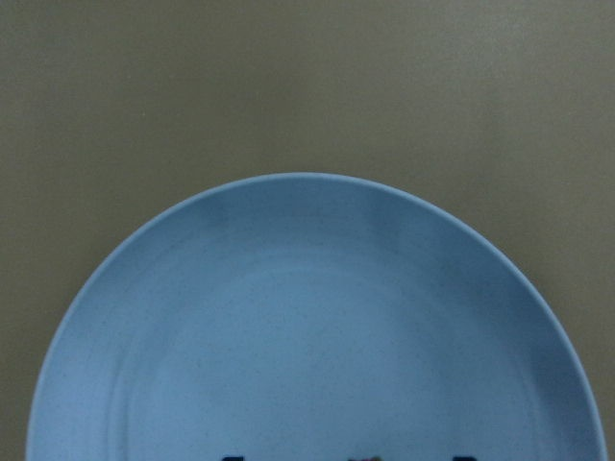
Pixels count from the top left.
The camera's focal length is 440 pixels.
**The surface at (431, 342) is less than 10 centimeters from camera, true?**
no

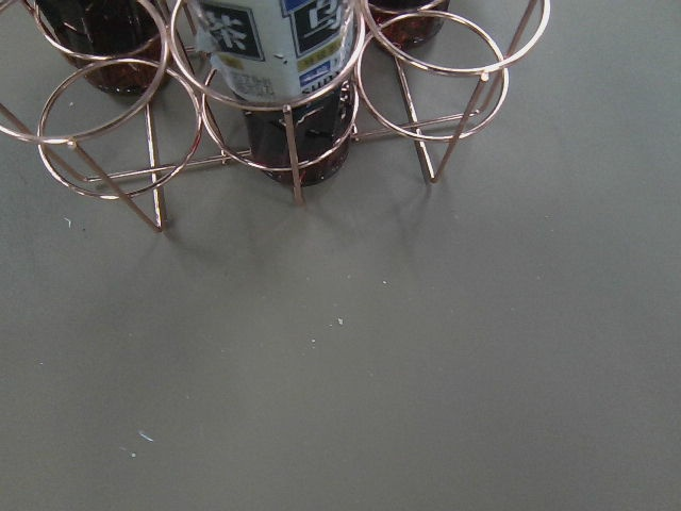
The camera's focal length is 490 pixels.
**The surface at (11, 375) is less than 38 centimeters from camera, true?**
yes

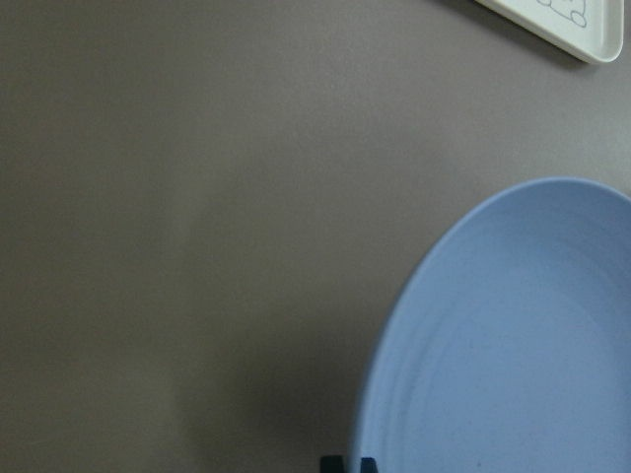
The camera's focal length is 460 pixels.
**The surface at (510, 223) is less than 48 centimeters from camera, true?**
yes

